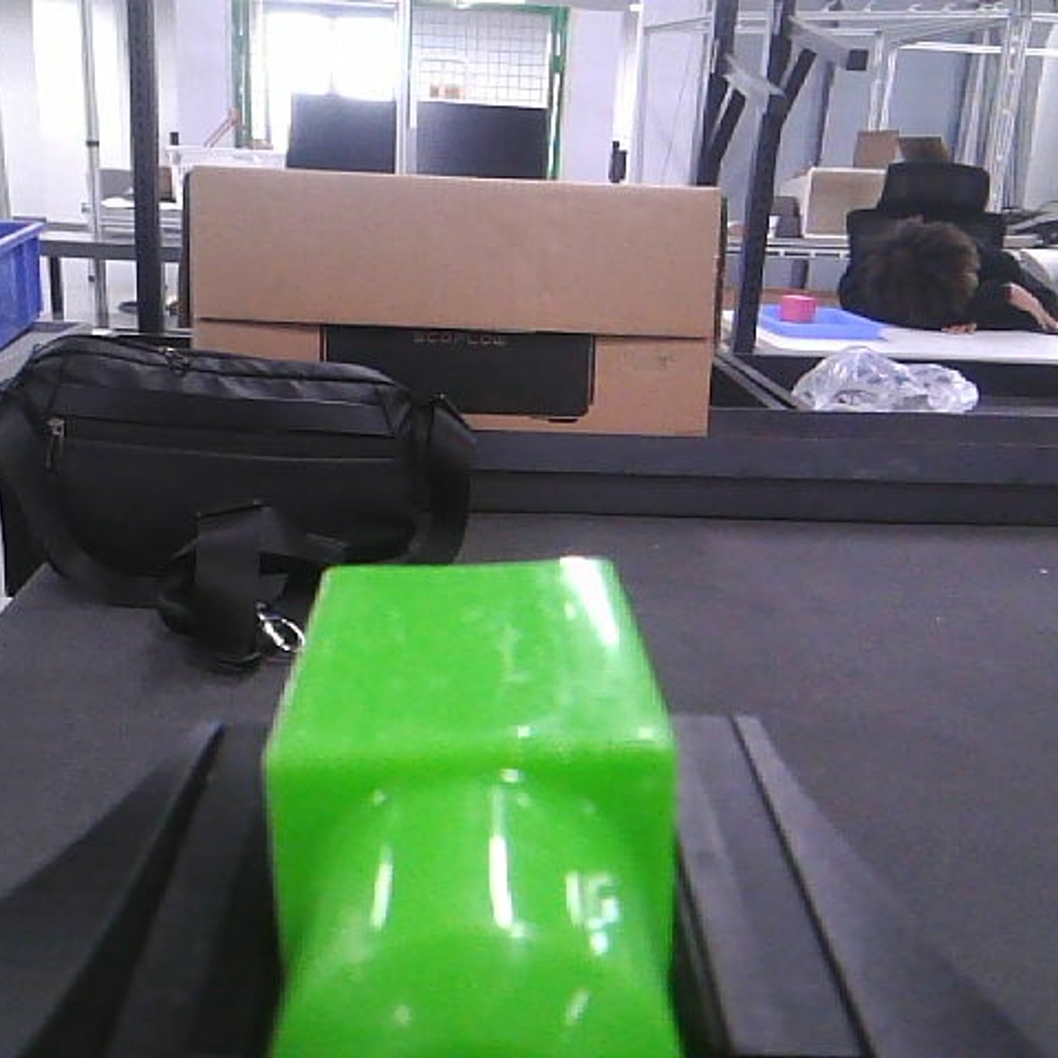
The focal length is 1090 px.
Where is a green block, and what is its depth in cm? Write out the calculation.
Position in the image: (470, 750)
Edge pixels: (270, 813), (673, 807)
Apparent size = √((673 − 270)² + (813 − 807)²) = 403 px
Physical size ≈ 3.1 cm
Depth = focal length × physical size ÷ apparent size = 1090 × 3.1 ÷ 403 = 8.4 cm
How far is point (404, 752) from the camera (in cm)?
8.2
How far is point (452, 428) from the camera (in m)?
0.813
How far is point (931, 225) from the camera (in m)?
2.316
